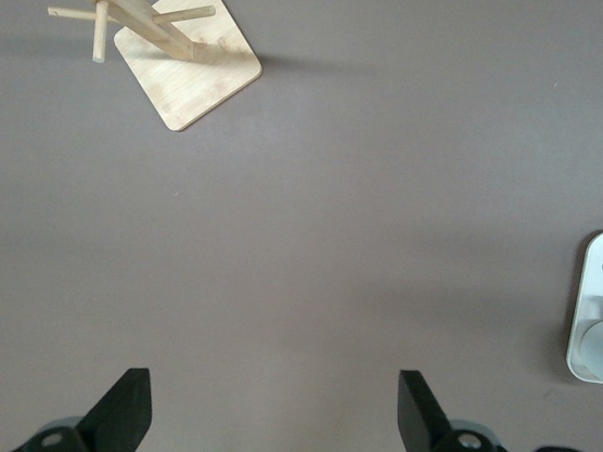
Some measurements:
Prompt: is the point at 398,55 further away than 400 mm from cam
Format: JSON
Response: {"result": true}

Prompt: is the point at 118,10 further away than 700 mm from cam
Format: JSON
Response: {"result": false}

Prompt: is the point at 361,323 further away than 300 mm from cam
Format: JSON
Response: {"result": true}

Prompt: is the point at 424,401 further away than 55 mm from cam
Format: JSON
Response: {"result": true}

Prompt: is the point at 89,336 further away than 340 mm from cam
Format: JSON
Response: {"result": true}

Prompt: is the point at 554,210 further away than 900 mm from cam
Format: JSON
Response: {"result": false}

